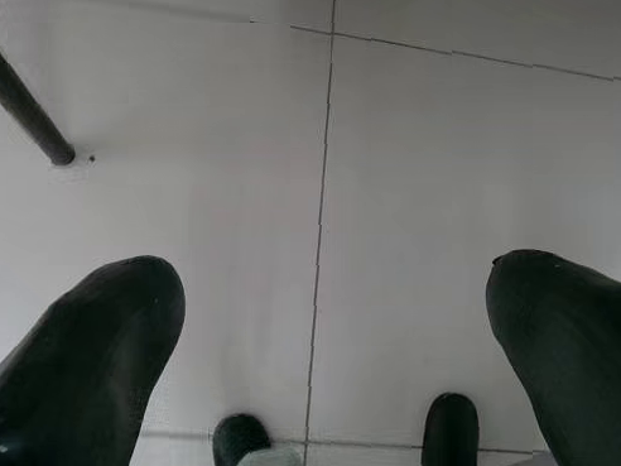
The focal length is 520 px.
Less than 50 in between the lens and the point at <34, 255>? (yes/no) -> yes
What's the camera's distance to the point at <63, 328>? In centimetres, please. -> Roughly 6.8 cm from the viewpoint.
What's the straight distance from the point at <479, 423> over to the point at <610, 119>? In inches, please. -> That's roughly 21.5 in.
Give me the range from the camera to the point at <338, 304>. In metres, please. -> I'd estimate 0.667 m.
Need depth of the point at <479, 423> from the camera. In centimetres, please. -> It's roughly 66.7 cm from the lens.
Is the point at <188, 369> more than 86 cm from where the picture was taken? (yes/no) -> no
